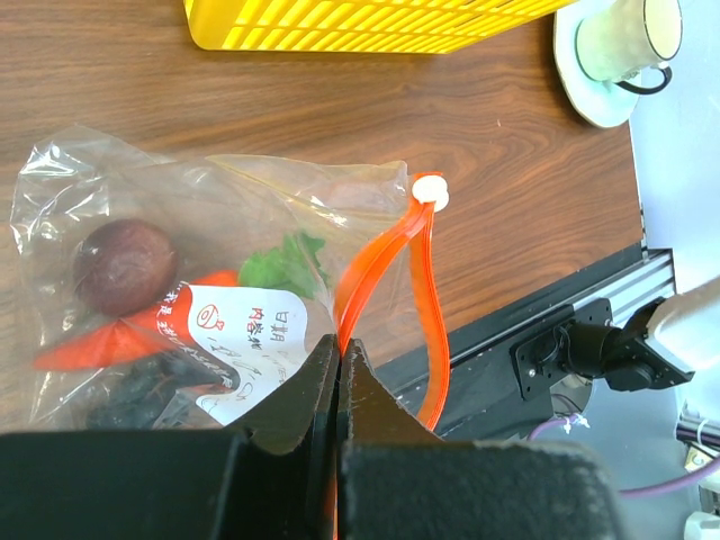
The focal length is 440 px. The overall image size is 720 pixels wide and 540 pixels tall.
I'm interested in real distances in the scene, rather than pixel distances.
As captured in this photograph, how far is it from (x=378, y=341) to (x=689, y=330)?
282 millimetres

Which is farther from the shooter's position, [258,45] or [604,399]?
[604,399]

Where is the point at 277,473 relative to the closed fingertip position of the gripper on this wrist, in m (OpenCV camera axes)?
(-0.001, -0.004, -0.103)

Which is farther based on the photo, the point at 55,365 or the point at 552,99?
the point at 552,99

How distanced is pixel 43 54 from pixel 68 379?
8.35 inches

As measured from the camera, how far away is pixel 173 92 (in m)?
0.320

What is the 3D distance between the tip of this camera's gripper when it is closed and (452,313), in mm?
337

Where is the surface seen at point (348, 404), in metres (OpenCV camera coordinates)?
(-0.004, 0.027, 0.091)

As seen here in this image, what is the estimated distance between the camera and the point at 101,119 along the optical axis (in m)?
0.297

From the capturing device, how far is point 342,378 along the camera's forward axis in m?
0.109

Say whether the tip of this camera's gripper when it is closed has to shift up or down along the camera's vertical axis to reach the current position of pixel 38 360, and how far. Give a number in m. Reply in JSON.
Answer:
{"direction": "down", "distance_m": 0.032}

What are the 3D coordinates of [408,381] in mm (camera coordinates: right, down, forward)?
(42, 109, 442)

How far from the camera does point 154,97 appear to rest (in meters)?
0.313

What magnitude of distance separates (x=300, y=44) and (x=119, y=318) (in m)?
0.242

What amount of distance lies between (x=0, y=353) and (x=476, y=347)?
41.5cm

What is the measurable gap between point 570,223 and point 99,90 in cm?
53.3

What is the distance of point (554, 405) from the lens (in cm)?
55.4

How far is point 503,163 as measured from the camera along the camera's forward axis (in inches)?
19.75

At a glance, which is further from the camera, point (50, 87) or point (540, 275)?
point (540, 275)

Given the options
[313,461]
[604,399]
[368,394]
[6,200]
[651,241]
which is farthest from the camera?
[651,241]

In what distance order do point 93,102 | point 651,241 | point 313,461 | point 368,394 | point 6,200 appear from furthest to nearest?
point 651,241 → point 93,102 → point 6,200 → point 368,394 → point 313,461

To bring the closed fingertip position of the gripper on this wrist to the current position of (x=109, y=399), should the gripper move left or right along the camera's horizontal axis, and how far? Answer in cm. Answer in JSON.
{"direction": "left", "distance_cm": 16.7}

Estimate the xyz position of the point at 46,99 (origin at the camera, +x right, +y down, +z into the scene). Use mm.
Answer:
(-208, -113, 281)

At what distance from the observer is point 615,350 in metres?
0.473

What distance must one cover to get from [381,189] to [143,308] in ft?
0.725

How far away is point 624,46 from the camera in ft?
1.666

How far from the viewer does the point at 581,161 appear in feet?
1.905
